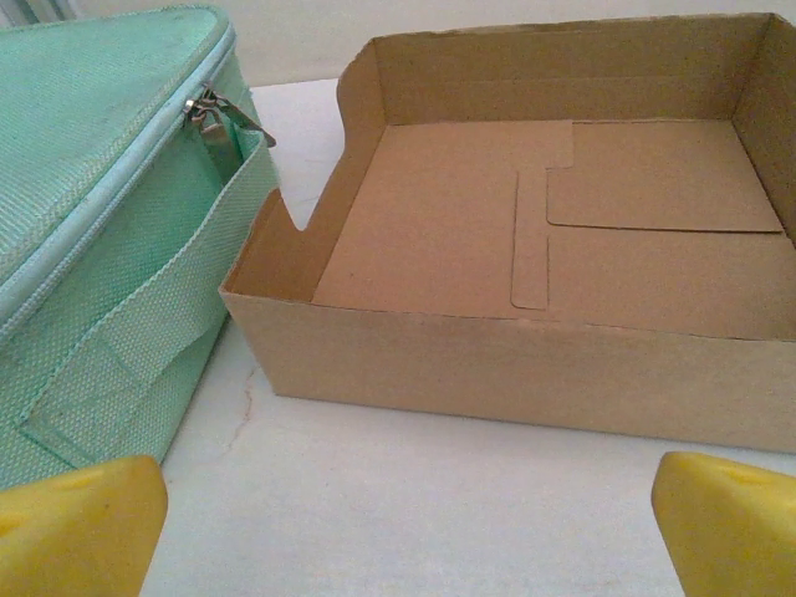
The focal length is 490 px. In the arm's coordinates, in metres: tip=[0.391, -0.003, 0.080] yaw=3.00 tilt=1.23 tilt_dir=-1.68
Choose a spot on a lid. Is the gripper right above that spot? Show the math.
Lid: pixel (83, 83)
Where the gripper would land: (430, 580)
Gap right in the image ~ -0.134 m
Gap up in the image ~ 0.167 m
Image right, in the arm's axes = (cos(yaw), sin(yaw)) = (cos(3.00), sin(3.00)) = (-0.990, 0.141)
Image up, in the arm's axes = (-sin(yaw), cos(yaw)) = (-0.141, -0.990)
Move = gap right * image right + gap up * image up = -0.134 * (-0.990, 0.141) + 0.167 * (-0.141, -0.990) = (0.109, -0.184) m
Goal = tip + move = (0.391, -0.003) + (0.109, -0.184) = (0.500, -0.187) m
Distance to move = sqrt(0.109**2 + (-0.184)**2) = 0.214 m
Lined up (within 0.02 m)? 0.214 >= 0.02, so no
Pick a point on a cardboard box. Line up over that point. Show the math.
Cardboard box: pixel (549, 236)
Where the gripper would land: (430, 580)
Gap right in the image ~ 0.062 m
Gap up in the image ~ 0.140 m
Image right, in the arm's axes = (cos(yaw), sin(yaw)) = (cos(3.00), sin(3.00)) = (-0.990, 0.141)
Image up, in the arm's axes = (-sin(yaw), cos(yaw)) = (-0.141, -0.990)
Move = gap right * image right + gap up * image up = 0.062 * (-0.990, 0.141) + 0.140 * (-0.141, -0.990) = (-0.081, -0.130) m
Goal = tip + move = (0.391, -0.003) + (-0.081, -0.130) = (0.310, -0.133) m
Distance to move = sqrt((-0.081)**2 + (-0.130)**2) = 0.153 m
Lined up to begin with (within 0.02 m)? 0.153 >= 0.02, so no
